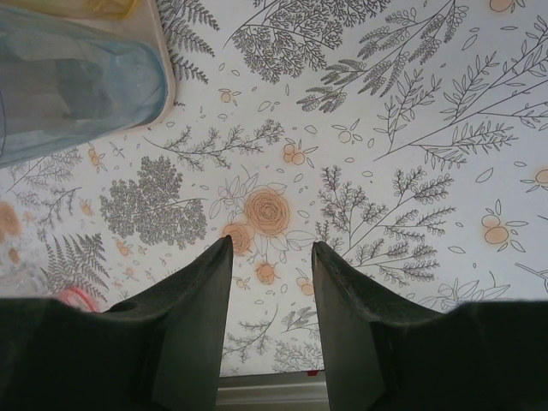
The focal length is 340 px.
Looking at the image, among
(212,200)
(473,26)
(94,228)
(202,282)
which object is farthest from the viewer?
(94,228)

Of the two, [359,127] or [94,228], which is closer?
[359,127]

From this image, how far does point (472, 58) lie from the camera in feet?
0.61

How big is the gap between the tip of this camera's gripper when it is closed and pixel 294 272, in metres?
0.13

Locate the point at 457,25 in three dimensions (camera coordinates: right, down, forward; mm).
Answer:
(100, -99, 184)

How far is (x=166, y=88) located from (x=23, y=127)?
4.62 inches

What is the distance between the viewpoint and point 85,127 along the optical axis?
0.638ft

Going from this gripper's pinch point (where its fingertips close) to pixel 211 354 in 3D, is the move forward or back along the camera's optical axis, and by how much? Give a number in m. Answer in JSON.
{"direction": "back", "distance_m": 0.048}

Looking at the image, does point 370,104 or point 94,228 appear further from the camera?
point 94,228

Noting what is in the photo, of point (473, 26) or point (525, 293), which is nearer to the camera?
point (473, 26)

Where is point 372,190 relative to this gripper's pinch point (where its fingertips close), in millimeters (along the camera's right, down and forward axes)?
(68, -28, 81)

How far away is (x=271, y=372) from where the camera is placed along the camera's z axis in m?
0.32

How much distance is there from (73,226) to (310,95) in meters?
0.31

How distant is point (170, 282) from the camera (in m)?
0.10

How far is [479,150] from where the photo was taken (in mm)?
198

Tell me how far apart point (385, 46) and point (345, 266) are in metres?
0.15

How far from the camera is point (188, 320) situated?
0.07m

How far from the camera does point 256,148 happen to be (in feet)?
0.84

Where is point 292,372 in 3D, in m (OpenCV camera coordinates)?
(0.015, 0.155, 0.310)

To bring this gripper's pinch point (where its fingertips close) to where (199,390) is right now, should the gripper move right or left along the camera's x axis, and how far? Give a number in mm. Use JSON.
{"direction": "left", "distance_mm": 18}

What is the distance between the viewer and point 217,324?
11.0 centimetres

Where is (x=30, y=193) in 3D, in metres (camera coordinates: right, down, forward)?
(-0.285, -0.012, 0.387)

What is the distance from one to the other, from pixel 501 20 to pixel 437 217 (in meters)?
0.11

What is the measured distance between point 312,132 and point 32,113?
0.16 metres

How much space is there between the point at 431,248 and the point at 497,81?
0.11m

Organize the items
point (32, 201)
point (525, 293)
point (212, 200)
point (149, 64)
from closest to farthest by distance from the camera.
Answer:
point (525, 293)
point (149, 64)
point (212, 200)
point (32, 201)

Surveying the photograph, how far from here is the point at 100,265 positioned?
1.232 ft
